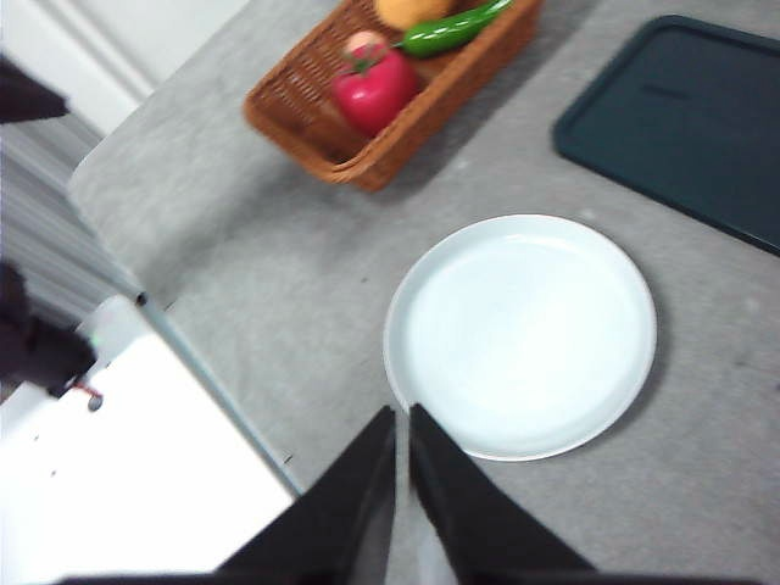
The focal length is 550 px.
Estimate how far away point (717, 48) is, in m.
0.443
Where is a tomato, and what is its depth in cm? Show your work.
Location: (380, 84)
Opposite edges: (344, 116), (400, 54)
Span in the image = sqrt((400 - 344)^2 + (116 - 54)^2) = 84 px
Actual span: about 7.1 cm
Distance = focal length * actual span / span in the image = 550 * 7.1 / 84 = 46.5 cm
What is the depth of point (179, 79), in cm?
74.0
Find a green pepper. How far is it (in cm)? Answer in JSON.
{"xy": [427, 39], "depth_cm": 52.9}
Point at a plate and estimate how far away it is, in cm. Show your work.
Location: (521, 323)
Opposite edges: (417, 262), (627, 407)
Span in the image = sqrt((627 - 417)^2 + (407 - 262)^2) = 255 px
Actual span: about 18.6 cm
Distance = focal length * actual span / span in the image = 550 * 18.6 / 255 = 40.1 cm
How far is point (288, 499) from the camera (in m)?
0.402
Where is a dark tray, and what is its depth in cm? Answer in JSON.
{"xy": [678, 121], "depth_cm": 42.5}
